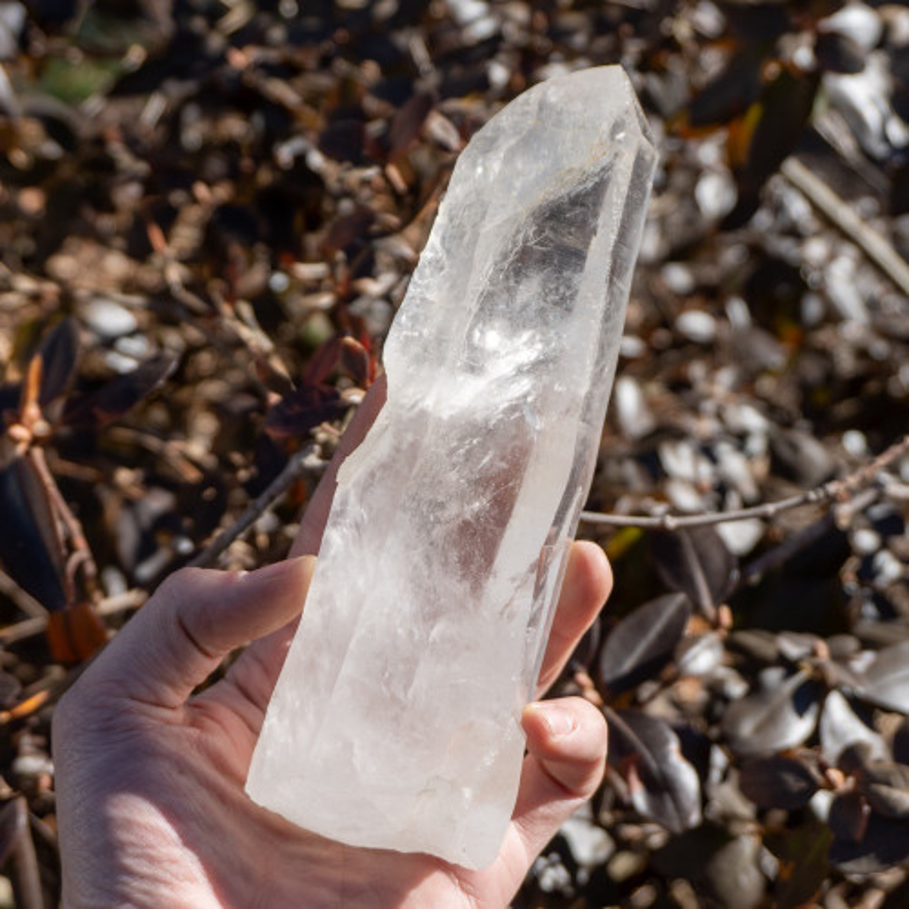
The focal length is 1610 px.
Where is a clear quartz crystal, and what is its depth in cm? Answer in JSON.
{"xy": [466, 488], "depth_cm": 36.0}
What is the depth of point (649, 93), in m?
0.538
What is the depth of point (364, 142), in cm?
44.2
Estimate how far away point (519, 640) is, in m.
0.358
